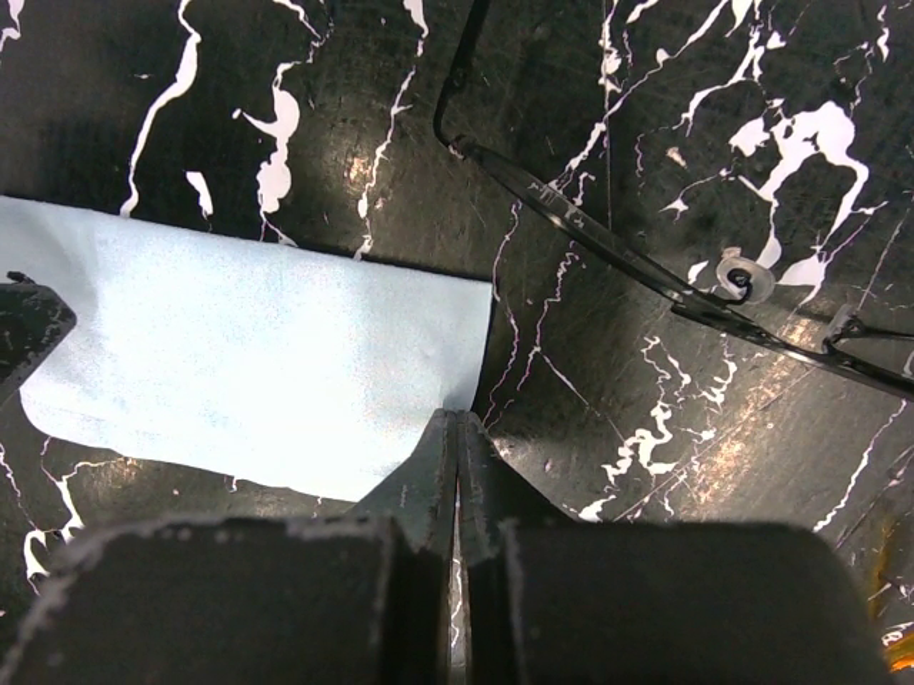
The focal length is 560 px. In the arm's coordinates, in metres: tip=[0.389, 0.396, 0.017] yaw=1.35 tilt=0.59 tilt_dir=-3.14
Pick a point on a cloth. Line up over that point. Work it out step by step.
Cloth: pixel (267, 364)
Where the gripper would land: (457, 417)
Offset right in the picture ≈ -0.051 m
Offset up in the picture ≈ 0.014 m
Picture right, in the arm's axes = (cos(yaw), sin(yaw)) = (cos(1.35), sin(1.35)) = (0.219, 0.976)
Picture up, in the arm's axes = (-sin(yaw), cos(yaw)) = (-0.976, 0.219)
Move = offset right · picture right + offset up · picture up = -0.051 · (0.219, 0.976) + 0.014 · (-0.976, 0.219) = (-0.025, -0.047) m
Goal = tip + move = (0.389, 0.396) + (-0.025, -0.047) = (0.364, 0.349) m
Length of the move = √((-0.025)² + (-0.047)²) = 0.053 m
Lined up already (within 0.02 m)? 0.053 ≥ 0.02, so no
